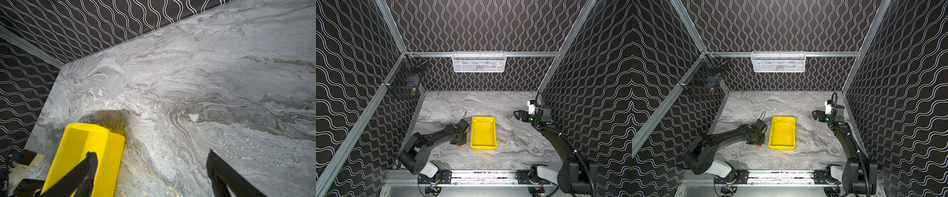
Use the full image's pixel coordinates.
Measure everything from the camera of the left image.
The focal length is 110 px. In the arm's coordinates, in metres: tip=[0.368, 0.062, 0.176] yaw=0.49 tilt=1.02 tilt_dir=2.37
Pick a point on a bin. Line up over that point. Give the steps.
Bin: pixel (89, 144)
Where the gripper would land: (187, 157)
Offset right in the image ≈ -0.306 m
Offset up in the image ≈ 0.035 m
Image right, in the arm's axes = (cos(yaw), sin(yaw)) = (cos(0.49), sin(0.49)) = (0.882, 0.471)
Image up, in the arm's axes = (-sin(yaw), cos(yaw)) = (-0.471, 0.882)
Move = offset right * image right + offset up * image up = -0.306 * (0.882, 0.471) + 0.035 * (-0.471, 0.882) = (-0.286, -0.113) m
Goal = tip + move = (0.368, 0.062) + (-0.286, -0.113) = (0.082, -0.051) m
Distance to move = sqrt((-0.286)^2 + (-0.113)^2) = 0.308 m
Lined up before the move (within 0.02 m)? 0.308 >= 0.02, so no
